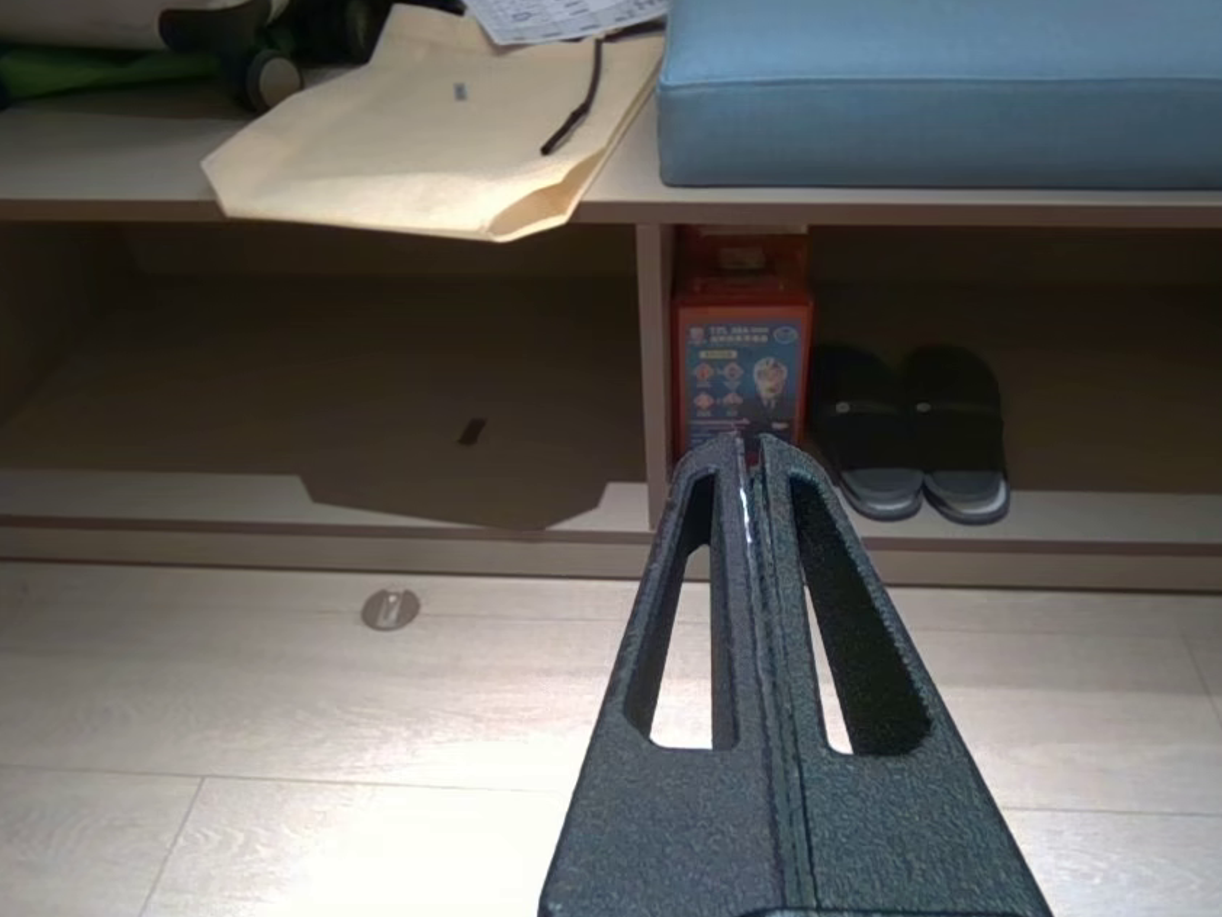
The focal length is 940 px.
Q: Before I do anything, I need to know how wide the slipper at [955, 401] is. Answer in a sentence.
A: A gripper closing on the slipper at [955, 401] needs an opening of about 10 cm.
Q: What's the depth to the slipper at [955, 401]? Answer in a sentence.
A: The camera is separated from the slipper at [955, 401] by 104 cm.
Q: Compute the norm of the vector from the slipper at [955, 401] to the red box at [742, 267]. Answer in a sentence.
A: The distance from the slipper at [955, 401] to the red box at [742, 267] is 29 cm.
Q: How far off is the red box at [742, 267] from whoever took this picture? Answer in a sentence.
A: The distance between the lens and the red box at [742, 267] is 95 cm.
